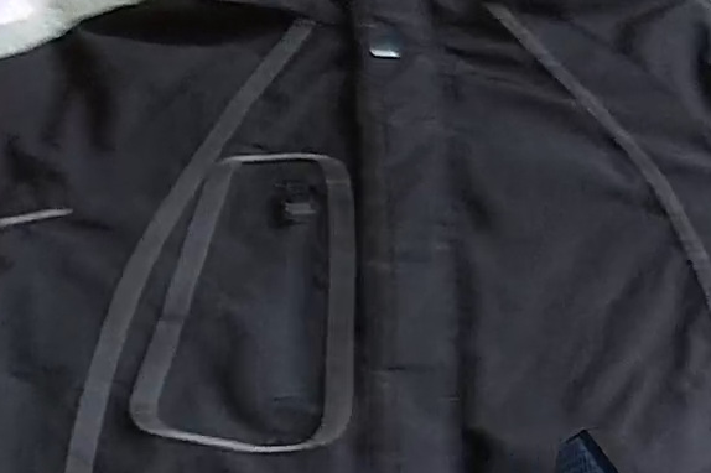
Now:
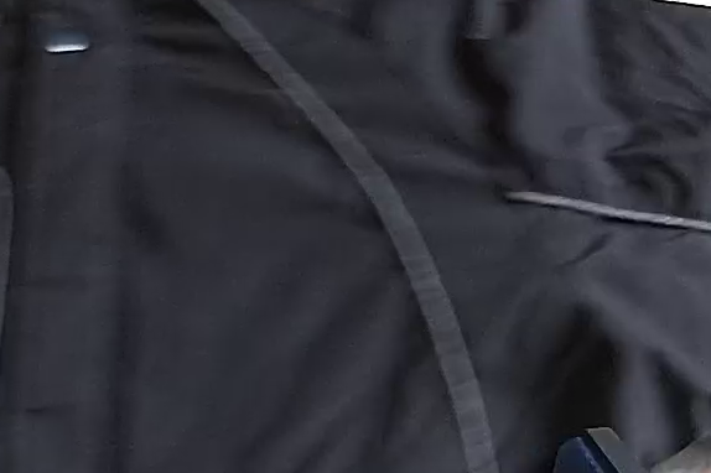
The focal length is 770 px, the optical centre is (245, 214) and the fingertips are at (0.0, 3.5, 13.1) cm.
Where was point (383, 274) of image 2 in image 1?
[666, 249]
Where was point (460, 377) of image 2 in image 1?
out of view
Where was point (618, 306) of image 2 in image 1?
out of view
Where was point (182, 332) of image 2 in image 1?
[513, 298]
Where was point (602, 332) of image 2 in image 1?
out of view
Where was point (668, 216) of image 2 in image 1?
out of view
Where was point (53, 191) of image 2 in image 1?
[395, 180]
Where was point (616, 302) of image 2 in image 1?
out of view
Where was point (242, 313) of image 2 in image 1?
[562, 281]
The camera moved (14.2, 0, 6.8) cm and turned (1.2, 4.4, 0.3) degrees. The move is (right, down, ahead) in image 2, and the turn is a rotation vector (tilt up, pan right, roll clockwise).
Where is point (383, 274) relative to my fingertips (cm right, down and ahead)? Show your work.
Match in image 1: (666, 249)
Lens distortion: too large to triangulate
Depth by eye ≈ 32.6 cm
Right of the camera = (x - centre x) × depth / focal length = (383 - 245) × 32.6 / 770 = 5.8 cm
Down from the camera = (y - centre y) × depth / focal length = (274 - 214) × 32.6 / 770 = 2.5 cm
From the fingertips = (right, down, depth) - fingertips = (5.8, 2.5, 32.6) - (0.0, 3.5, 13.1) = (5.8, -1.0, 19.5) cm
Between the fingers? no
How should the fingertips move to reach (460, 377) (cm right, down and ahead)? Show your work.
Match in image 1: out of view, so can't triangulate
Depth by eye ≈ 30.4 cm
Right of the camera ≈ 8.9 cm
Down from the camera ≈ 6.7 cm
From the fingertips = (right, down, depth) - fingertips = (8.9, 6.7, 30.4) - (0.0, 3.5, 13.1) = (8.9, 3.2, 17.3) cm
Between the fingers? no
